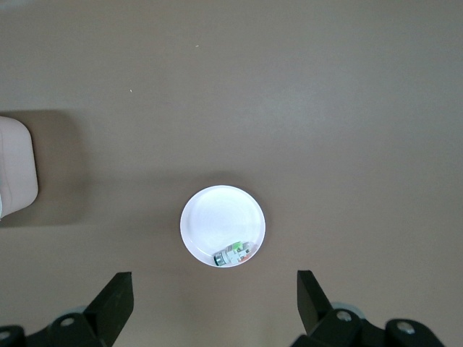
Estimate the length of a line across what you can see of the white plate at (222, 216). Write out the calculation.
Real size ≈ 18.2 cm
Edges: (193, 255), (251, 197)
Size in pixels = √((251 − 193)² + (255 − 197)²) = 82 px
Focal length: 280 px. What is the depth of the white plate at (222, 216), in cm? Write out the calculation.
Distance = focal length × real size / size in pixels = 280 × 18.2 / 82 = 62.1 cm
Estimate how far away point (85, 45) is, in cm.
58.0
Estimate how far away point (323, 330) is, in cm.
9.8
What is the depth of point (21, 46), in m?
0.58
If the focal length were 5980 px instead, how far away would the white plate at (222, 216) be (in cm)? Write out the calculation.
Distance = focal length × real size / size in pixels = 5980 × 18.2 / 82 = 1327.3 cm
